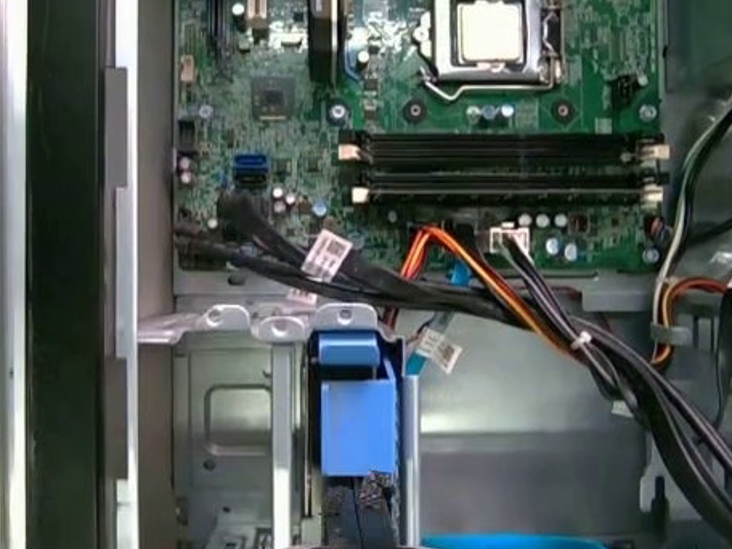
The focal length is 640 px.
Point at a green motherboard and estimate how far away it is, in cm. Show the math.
Position in the image: (304, 98)
Opposite edges: (177, 72), (658, 72)
Size in the image = 658 - 177 = 481 px
Physical size ≈ 24.4 cm
Distance = focal length × physical size / size in the image = 640 × 24.4 / 481 = 32.5 cm
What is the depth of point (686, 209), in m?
0.317
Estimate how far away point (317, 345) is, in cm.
17.9
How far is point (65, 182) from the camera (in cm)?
16.0
